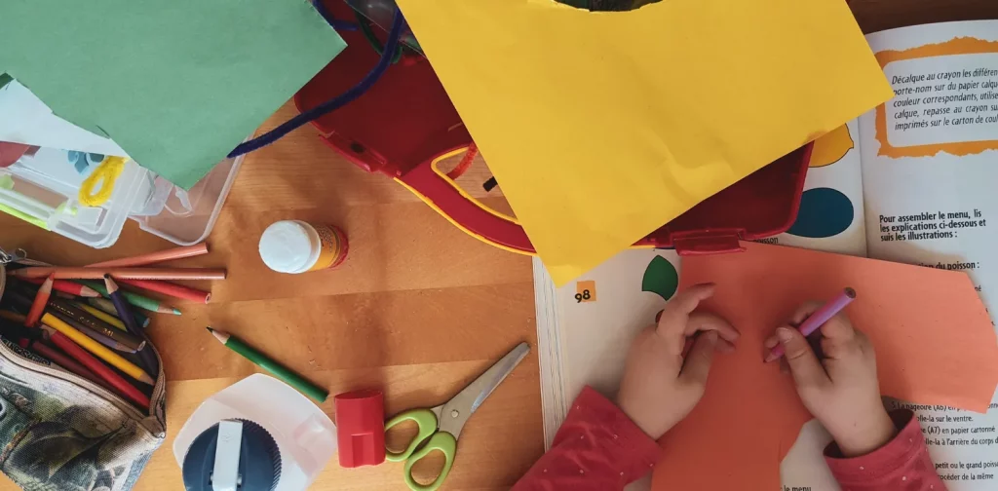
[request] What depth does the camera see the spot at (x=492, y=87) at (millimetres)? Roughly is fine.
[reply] approx. 388 mm
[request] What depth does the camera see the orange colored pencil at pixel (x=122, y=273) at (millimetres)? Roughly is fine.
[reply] approx. 576 mm
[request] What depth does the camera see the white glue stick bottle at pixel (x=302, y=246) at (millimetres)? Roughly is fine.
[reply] approx. 515 mm
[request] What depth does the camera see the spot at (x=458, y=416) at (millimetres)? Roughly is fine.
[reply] approx. 568 mm
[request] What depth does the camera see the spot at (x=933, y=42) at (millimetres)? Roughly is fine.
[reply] approx. 555 mm
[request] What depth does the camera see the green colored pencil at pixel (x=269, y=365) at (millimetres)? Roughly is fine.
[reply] approx. 575 mm
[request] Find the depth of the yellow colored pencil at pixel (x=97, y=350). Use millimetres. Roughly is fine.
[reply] approx. 570 mm
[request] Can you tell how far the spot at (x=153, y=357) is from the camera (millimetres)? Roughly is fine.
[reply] approx. 578 mm
